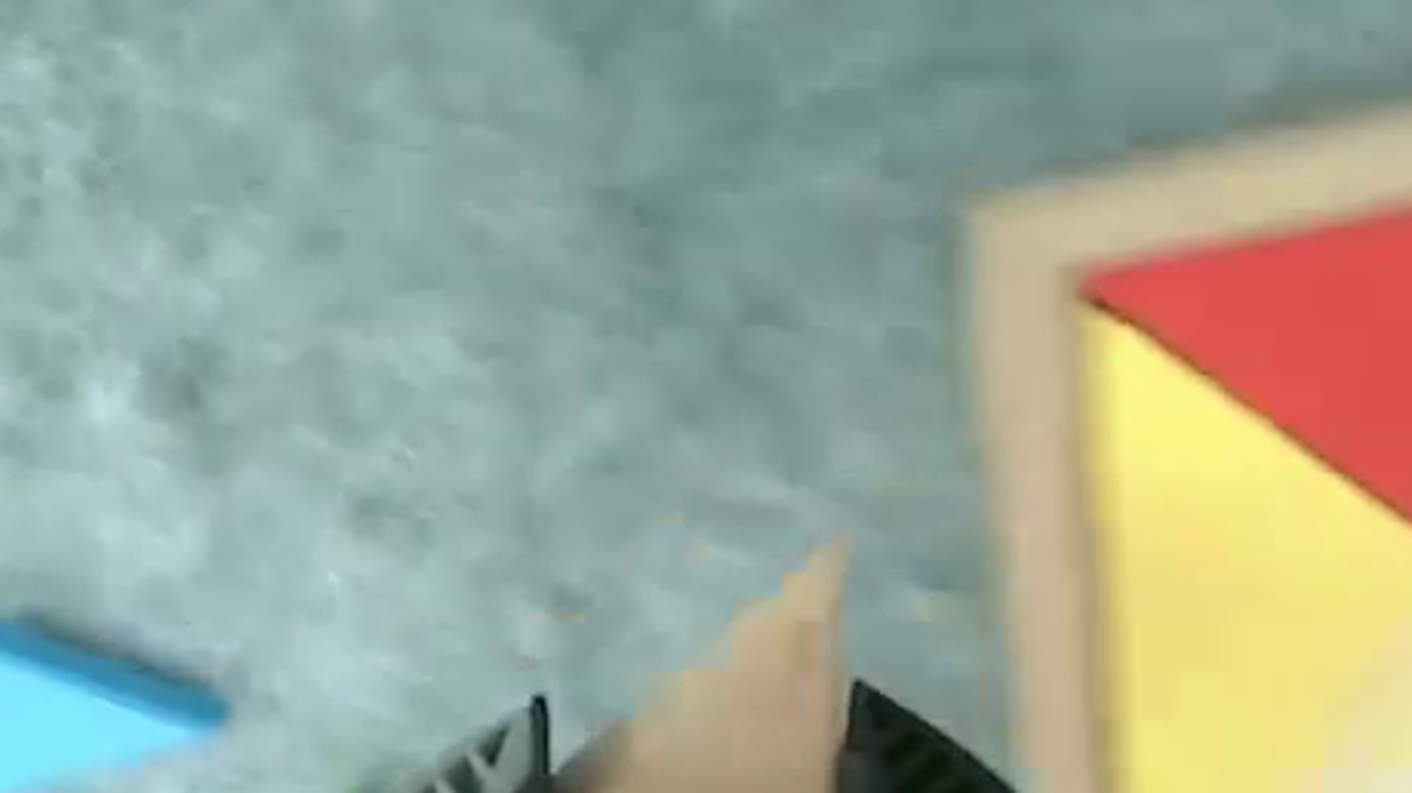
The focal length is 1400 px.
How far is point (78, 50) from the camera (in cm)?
15.6
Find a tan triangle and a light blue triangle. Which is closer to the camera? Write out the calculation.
Tan triangle: at (733, 791), depth ~ 10.9 cm
Light blue triangle: at (41, 714), depth ~ 18.5 cm
Comparison: 10.9 < 18.5
Answer: tan triangle
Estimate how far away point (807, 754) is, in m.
0.11
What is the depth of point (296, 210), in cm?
16.3
